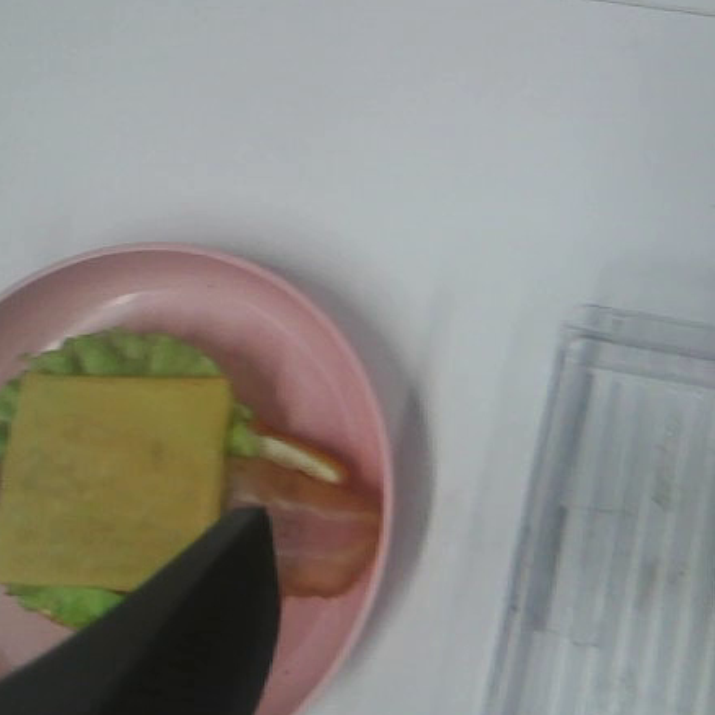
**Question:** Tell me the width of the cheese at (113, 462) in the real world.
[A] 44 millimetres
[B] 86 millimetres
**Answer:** [B] 86 millimetres

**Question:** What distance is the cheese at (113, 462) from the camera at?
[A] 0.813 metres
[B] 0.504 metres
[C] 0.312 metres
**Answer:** [C] 0.312 metres

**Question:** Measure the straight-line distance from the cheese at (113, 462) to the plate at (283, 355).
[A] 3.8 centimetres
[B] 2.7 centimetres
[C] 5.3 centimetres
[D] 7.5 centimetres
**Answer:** [D] 7.5 centimetres

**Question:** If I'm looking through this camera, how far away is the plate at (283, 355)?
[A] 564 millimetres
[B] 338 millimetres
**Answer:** [B] 338 millimetres

